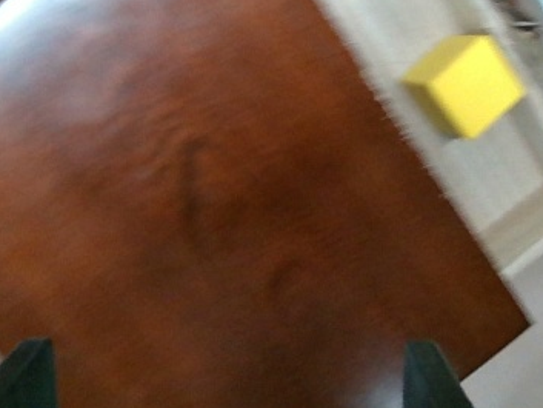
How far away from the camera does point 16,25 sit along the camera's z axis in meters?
0.281

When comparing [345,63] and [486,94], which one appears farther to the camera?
[486,94]

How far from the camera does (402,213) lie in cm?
35.1

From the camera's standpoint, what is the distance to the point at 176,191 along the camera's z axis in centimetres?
31.9

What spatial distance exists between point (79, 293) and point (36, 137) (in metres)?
0.088

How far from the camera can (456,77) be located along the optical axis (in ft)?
1.261

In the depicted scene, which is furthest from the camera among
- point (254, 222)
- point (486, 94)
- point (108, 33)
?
point (486, 94)

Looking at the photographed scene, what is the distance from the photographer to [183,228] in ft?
1.069

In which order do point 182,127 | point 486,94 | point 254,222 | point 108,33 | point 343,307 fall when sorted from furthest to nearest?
point 486,94 → point 343,307 → point 254,222 → point 182,127 → point 108,33

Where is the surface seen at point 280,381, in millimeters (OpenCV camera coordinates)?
(5, 106, 366)

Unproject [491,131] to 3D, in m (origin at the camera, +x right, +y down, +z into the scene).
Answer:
(0.164, -0.054, 0.448)

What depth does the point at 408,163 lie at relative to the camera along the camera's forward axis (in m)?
0.342

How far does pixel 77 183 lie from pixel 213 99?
8.3 cm

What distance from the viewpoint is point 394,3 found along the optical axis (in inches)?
15.89

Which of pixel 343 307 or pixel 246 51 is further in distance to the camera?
pixel 343 307

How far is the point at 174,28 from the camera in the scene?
29.6 cm

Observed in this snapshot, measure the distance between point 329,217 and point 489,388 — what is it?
16.40 inches

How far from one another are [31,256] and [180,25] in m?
0.144

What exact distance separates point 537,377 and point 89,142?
0.567 metres

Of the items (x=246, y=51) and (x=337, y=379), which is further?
(x=337, y=379)

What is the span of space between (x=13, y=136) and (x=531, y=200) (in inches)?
14.87

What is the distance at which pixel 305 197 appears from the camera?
33.6 centimetres

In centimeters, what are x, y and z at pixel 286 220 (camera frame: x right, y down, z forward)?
(0.8, 0.9, 33.7)
